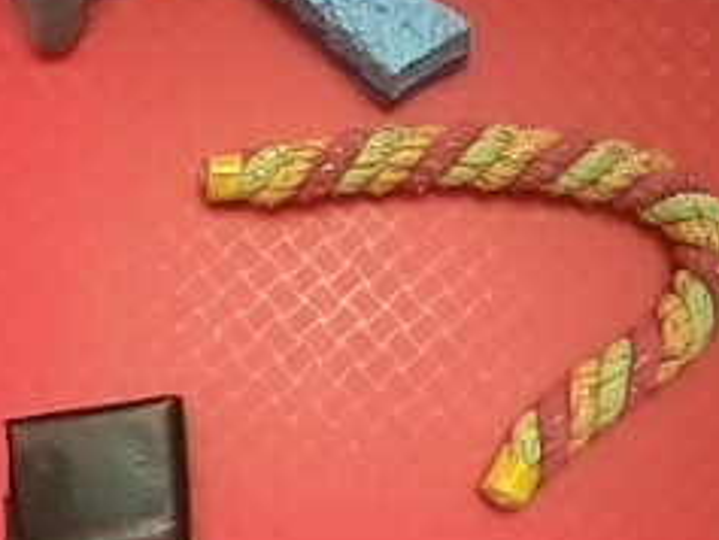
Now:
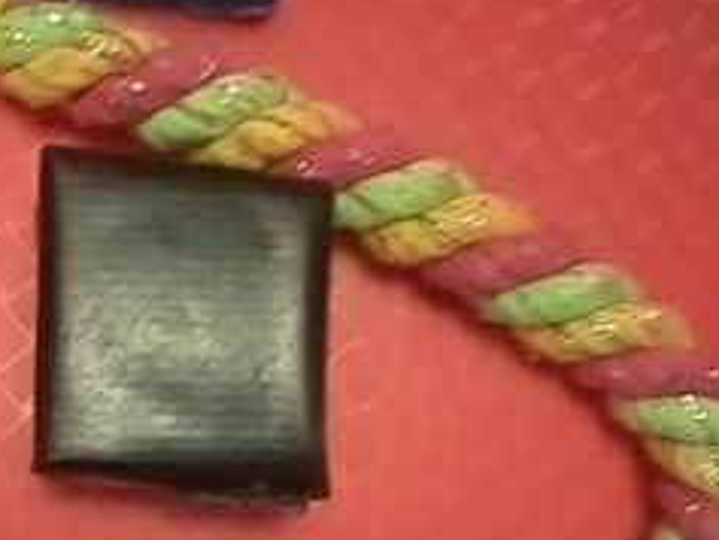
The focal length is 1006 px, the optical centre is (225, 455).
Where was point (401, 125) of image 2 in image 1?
[552, 60]
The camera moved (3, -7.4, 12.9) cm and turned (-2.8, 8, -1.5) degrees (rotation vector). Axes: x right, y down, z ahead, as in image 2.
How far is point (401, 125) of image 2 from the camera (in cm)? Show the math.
Same point in image 1: (552, 60)
Lens distortion: too large to triangulate
Estimated depth ≈ 17.3 cm
